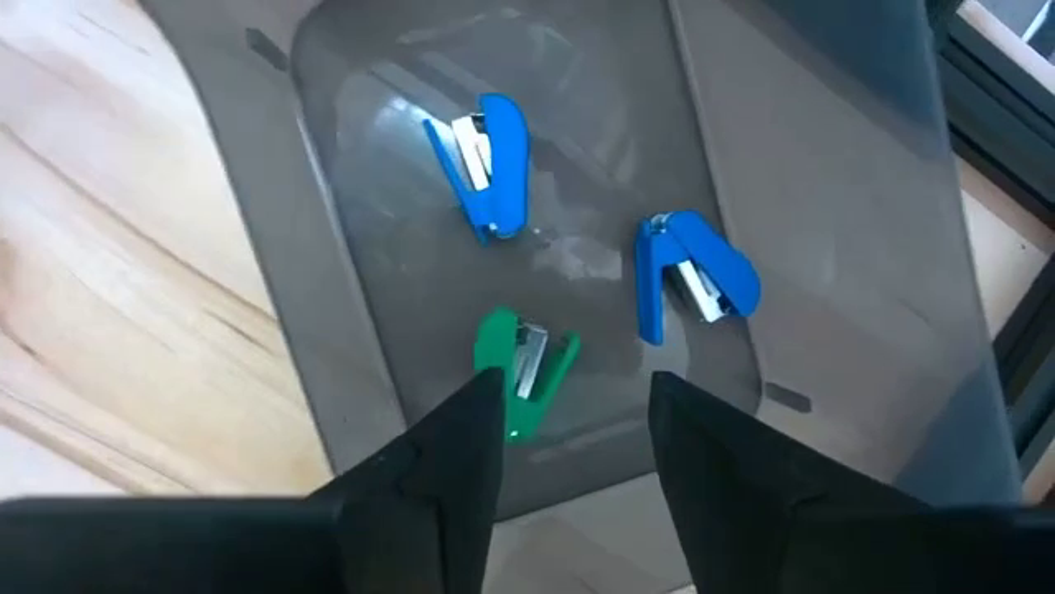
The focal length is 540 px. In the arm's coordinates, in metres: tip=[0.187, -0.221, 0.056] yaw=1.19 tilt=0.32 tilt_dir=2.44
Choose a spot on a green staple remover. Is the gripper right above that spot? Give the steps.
Green staple remover: at (511, 339)
Spot straight below the gripper: (546, 352)
Error right in the picture: about -0.010 m
Error up in the picture: about 0.004 m
Picture right, in the arm's axes = (cos(yaw), sin(yaw)) = (cos(1.19), sin(1.19)) = (0.372, 0.928)
Picture up, in the arm's axes = (-sin(yaw), cos(yaw)) = (-0.928, 0.372)
Move = error right * picture right + error up * picture up = -0.010 * (0.372, 0.928) + 0.004 * (-0.928, 0.372) = (-0.007, -0.008) m
Target = tip + move = (0.187, -0.221) + (-0.007, -0.008) = (0.180, -0.229) m
Length of the move = sqrt((-0.007)^2 + (-0.008)^2) = 0.011 m
Lined up (within 0.02 m)? 0.011 < 0.02, so yes
